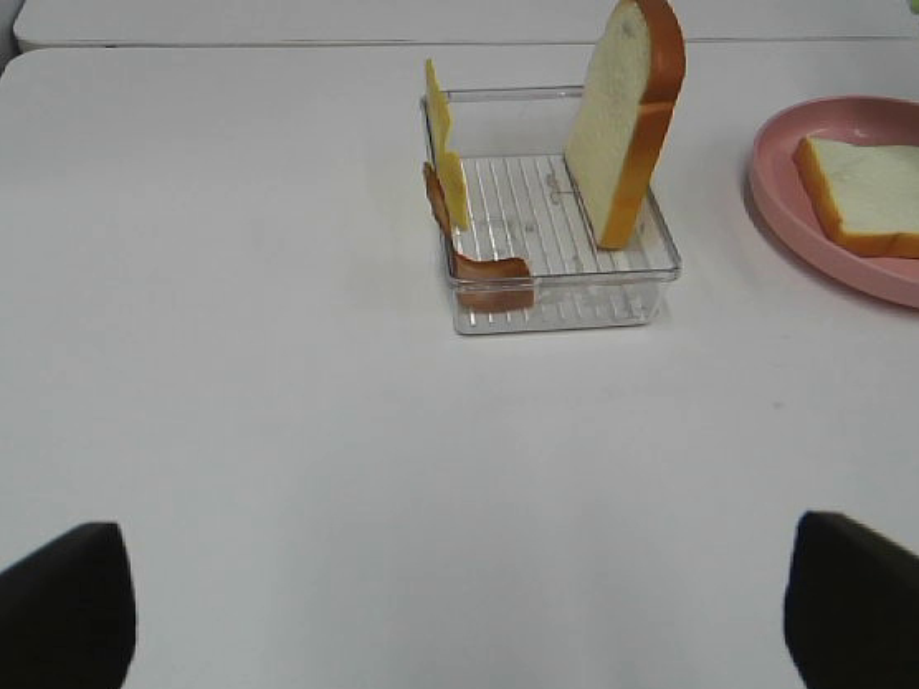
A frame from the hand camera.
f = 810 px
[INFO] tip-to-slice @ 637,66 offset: Right by 10.6 cm, up by 6.3 cm and forward by 38.9 cm
